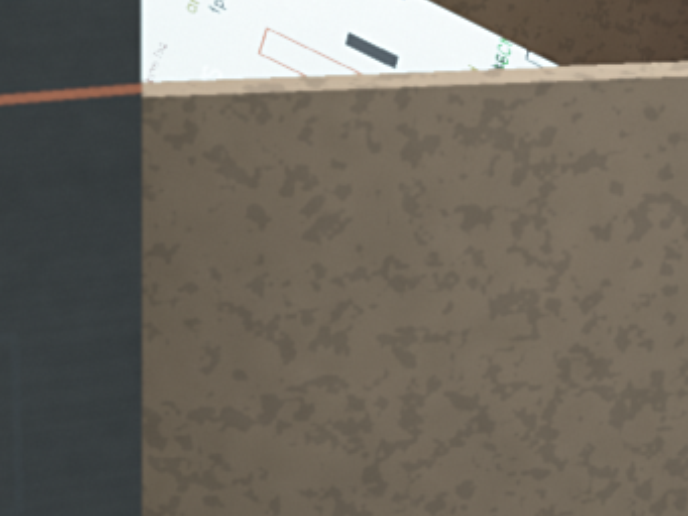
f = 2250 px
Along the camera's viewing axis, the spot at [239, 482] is 39.6 cm out.
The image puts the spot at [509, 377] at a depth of 39.8 cm.
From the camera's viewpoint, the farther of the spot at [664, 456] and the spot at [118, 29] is the spot at [664, 456].
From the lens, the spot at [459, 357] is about 39.4 cm away.
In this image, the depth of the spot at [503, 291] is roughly 39.0 cm.
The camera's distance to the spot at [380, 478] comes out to 40.1 cm.
